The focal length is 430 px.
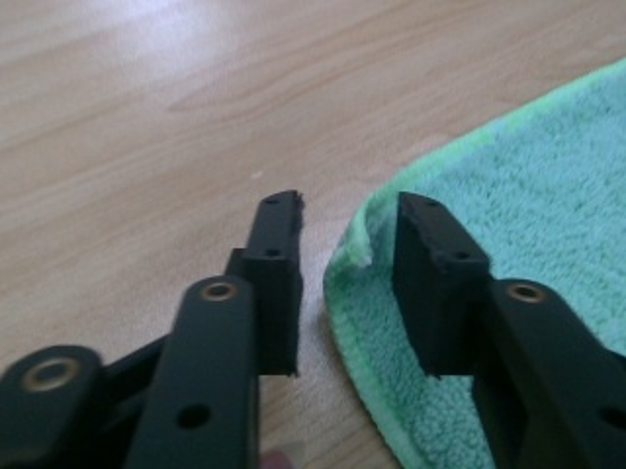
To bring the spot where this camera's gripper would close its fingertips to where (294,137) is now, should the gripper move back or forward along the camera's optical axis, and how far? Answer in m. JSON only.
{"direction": "forward", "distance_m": 0.025}

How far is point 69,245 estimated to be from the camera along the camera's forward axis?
4.64 inches

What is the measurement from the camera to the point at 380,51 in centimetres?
15.9

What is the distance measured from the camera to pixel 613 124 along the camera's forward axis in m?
0.148

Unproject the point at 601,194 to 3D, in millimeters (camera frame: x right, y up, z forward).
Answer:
(93, 13, 134)

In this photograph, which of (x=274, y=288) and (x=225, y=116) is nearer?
(x=274, y=288)

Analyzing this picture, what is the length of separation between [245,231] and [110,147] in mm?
52

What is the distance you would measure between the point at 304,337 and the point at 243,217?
0.040 m

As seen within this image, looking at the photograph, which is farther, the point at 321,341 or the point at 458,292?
the point at 321,341

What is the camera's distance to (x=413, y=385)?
0.307 ft

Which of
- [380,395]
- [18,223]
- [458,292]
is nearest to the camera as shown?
[458,292]

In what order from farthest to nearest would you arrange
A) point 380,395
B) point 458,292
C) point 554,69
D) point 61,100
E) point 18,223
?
point 554,69, point 61,100, point 18,223, point 380,395, point 458,292

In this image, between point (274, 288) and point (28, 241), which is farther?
point (28, 241)

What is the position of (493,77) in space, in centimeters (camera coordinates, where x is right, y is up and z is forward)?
(6.8, 5.9, 15.6)

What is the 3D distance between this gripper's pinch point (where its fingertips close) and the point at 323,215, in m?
0.020

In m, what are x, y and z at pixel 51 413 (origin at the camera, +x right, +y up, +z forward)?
(-0.032, -0.022, 0.052)

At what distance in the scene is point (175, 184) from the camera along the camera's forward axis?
128 millimetres

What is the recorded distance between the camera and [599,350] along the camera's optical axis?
0.058 metres

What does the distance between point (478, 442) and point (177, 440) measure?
68mm

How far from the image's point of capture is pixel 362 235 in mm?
95

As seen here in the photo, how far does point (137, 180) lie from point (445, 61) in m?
0.118

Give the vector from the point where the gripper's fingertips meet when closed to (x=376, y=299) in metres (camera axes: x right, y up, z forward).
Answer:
(0.003, -0.008, -0.012)

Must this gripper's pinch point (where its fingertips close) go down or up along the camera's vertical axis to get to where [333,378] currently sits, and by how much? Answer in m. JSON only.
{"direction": "down", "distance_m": 0.028}

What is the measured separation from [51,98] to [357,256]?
0.117 metres

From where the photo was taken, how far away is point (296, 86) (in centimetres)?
14.8

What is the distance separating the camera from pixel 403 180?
12.3cm

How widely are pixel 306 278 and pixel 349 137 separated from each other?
0.178 feet
